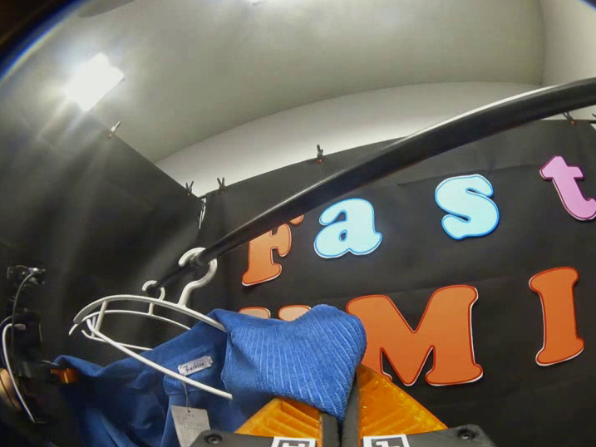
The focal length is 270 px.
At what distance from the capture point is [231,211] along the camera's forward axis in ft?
4.263

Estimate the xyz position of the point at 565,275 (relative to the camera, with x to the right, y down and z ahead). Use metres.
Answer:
(0.688, 0.133, 0.413)

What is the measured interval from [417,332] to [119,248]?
3.610 feet

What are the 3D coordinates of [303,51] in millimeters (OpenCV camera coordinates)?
(-23, -1628, 1771)

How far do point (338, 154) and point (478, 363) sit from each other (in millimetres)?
1097

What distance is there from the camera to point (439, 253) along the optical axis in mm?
666

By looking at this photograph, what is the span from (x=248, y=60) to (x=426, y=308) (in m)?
2.330

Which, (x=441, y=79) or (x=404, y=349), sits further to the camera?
(x=441, y=79)

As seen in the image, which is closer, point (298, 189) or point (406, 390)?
point (406, 390)

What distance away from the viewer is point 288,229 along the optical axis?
103.0 centimetres

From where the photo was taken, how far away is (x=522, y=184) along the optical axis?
0.645m

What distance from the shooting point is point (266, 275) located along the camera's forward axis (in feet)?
3.103

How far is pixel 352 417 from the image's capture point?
7.5 centimetres

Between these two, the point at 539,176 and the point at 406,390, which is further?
the point at 539,176

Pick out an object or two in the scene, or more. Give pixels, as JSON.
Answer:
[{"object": "black rail", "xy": [434, 142]}]

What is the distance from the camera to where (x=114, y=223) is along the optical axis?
0.901 metres

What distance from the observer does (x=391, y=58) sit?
1.761 meters

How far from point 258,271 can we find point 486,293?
76.6cm
